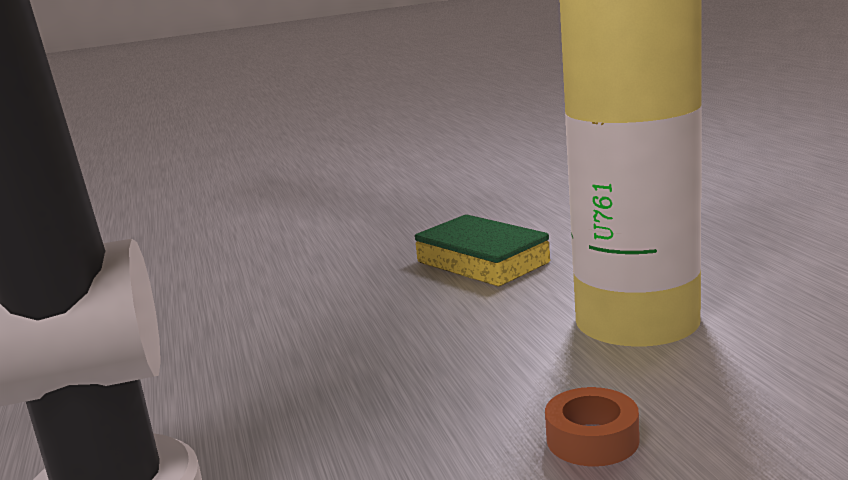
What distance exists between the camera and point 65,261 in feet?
1.219

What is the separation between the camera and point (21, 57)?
0.328 meters

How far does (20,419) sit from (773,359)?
0.498 m

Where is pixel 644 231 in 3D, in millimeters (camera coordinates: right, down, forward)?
(143, -5, 559)

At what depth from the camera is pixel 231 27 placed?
341.2cm

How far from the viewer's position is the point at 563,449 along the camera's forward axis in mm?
471

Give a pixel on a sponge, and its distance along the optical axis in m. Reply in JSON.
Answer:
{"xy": [483, 249], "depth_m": 0.717}

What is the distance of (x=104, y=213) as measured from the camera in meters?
1.047

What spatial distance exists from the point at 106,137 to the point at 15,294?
1221mm

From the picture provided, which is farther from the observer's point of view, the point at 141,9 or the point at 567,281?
the point at 141,9

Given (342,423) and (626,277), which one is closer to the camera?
(342,423)

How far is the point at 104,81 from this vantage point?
7.415ft

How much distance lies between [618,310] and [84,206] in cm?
35.3

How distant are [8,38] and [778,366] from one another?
464mm

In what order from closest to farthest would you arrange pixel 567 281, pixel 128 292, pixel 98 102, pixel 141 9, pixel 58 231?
pixel 58 231 → pixel 128 292 → pixel 567 281 → pixel 98 102 → pixel 141 9

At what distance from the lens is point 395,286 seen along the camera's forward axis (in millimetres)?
733

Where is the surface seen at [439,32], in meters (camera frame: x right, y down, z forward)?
(0.045, -0.605, 2.522)

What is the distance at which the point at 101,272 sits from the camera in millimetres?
390
